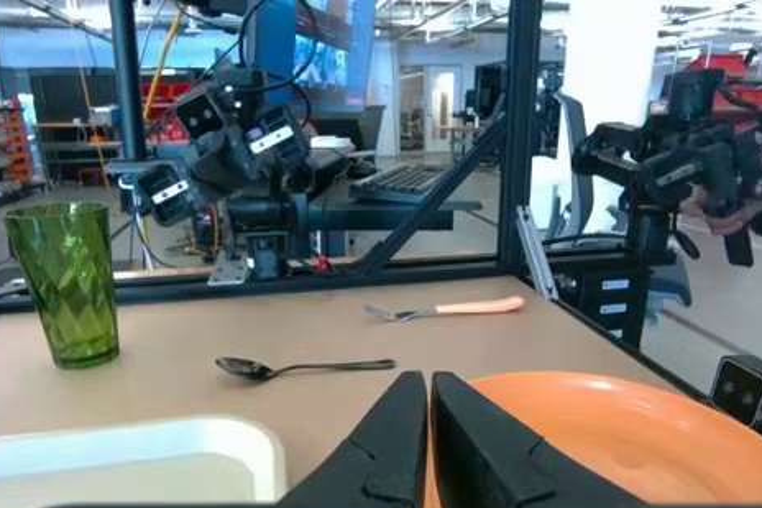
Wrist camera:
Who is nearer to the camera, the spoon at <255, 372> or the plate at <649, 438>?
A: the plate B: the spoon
A
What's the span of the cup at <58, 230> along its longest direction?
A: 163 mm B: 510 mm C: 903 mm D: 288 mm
A
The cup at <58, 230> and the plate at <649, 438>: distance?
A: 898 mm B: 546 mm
B
